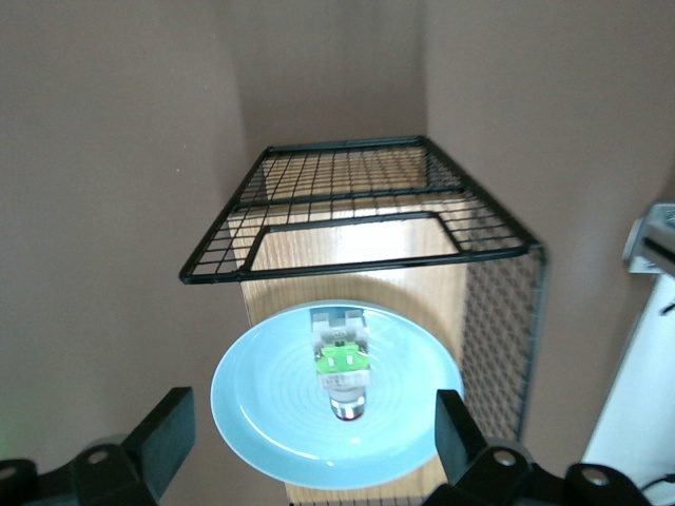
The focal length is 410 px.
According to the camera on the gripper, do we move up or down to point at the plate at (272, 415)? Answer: Down
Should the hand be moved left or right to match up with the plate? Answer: Left
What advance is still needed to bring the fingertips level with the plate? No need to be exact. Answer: 16cm
